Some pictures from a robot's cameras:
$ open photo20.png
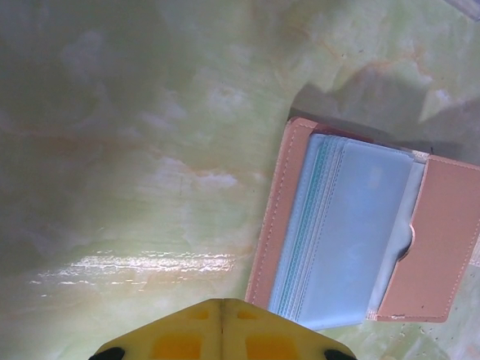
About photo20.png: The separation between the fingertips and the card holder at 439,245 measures 167 millimeters.
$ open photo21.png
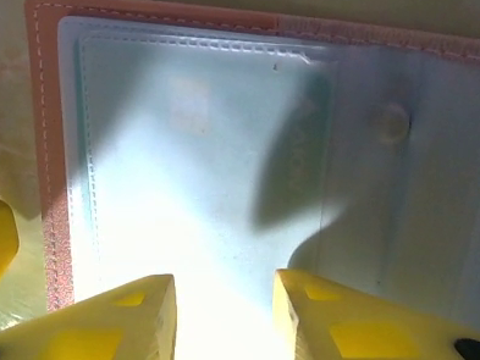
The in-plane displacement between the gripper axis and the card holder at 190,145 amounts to 7 millimeters left and 24 millimeters up.
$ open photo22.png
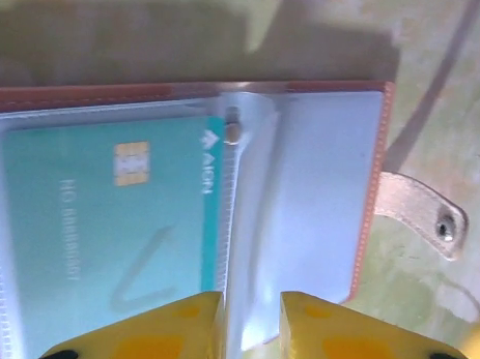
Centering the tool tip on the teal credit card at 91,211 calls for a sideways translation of 38 millimeters left.
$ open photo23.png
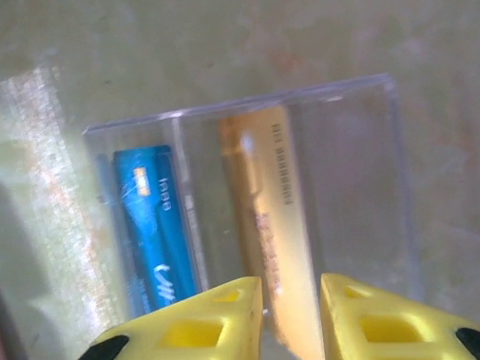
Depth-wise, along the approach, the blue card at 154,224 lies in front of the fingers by 44 millimeters.
